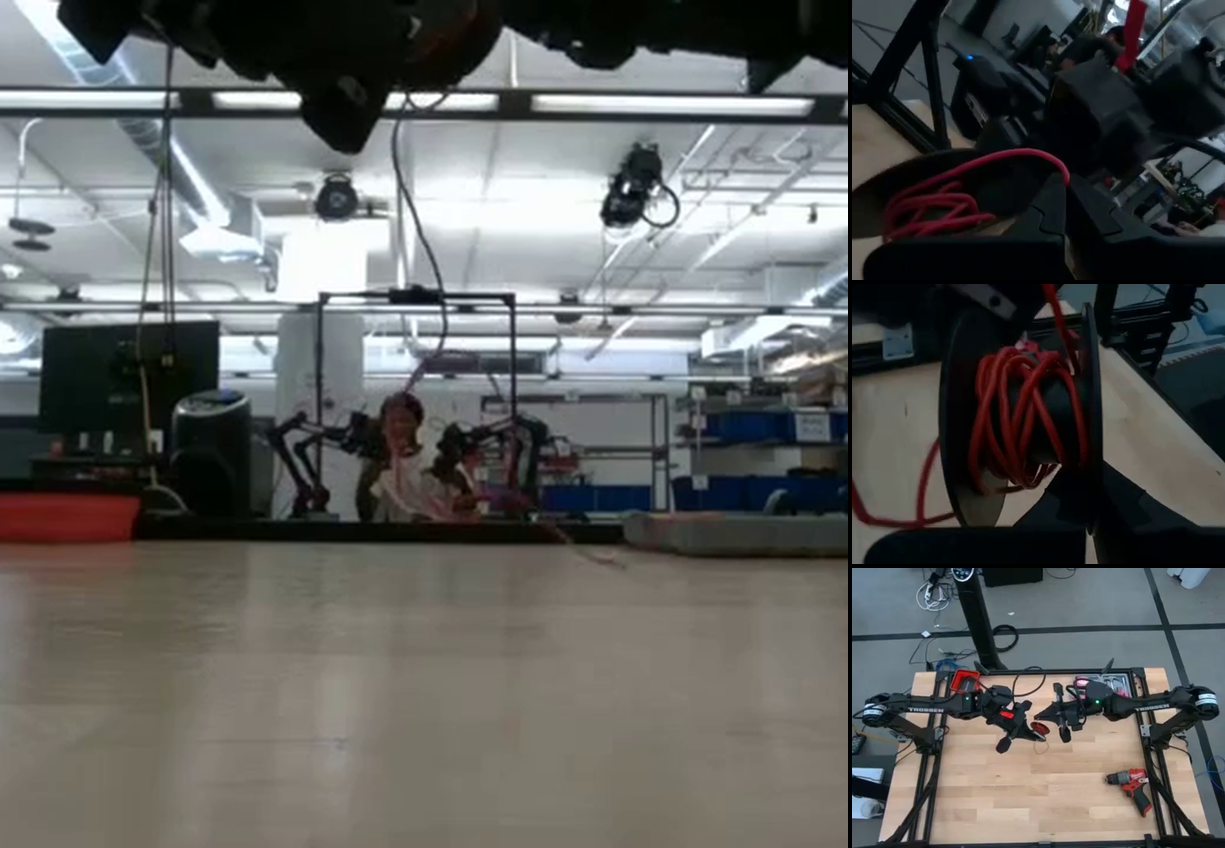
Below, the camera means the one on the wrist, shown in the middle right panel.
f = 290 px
(1) From where the camera stands, is the black spool located at 963,435 or the spot at 1127,413 closer?
Solution: The black spool located at 963,435
(2) From where the camera stands, is the spot at 910,397 or the spot at 1142,478 closer?
Solution: The spot at 1142,478
(3) From where the camera stands, is the spot at 1056,377 or the spot at 1142,482 closer?
Solution: The spot at 1056,377
(4) So how far away from us is the spot at 1155,476 in this picture? In millimetres, please.
Solution: 387 mm
